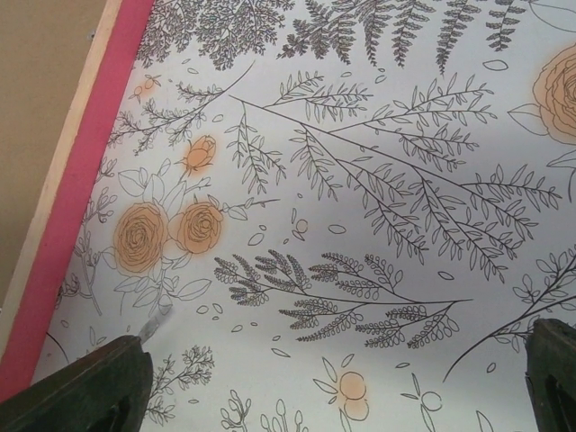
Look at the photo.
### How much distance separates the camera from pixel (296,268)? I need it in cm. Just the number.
16.6

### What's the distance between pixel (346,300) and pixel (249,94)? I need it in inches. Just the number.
4.5

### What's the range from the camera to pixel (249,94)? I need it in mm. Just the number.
199

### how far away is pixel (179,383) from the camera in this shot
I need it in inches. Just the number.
7.1

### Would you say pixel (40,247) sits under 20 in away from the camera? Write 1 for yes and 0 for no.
1

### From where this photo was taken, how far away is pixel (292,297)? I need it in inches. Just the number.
6.4

